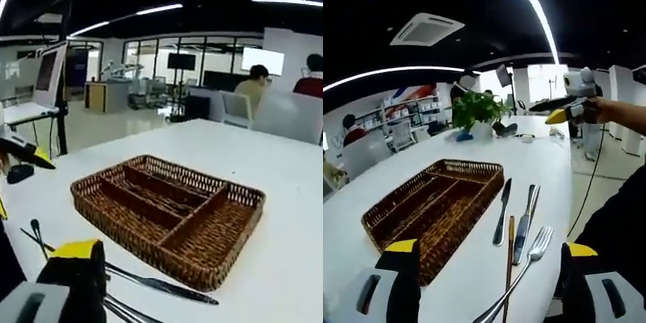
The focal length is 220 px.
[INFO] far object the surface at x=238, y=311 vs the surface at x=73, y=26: the surface at x=73, y=26
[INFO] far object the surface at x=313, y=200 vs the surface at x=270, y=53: the surface at x=270, y=53
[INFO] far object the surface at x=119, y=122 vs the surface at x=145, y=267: the surface at x=119, y=122
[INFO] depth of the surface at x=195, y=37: 4.60 meters
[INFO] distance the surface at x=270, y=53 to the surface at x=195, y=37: 2.89 meters
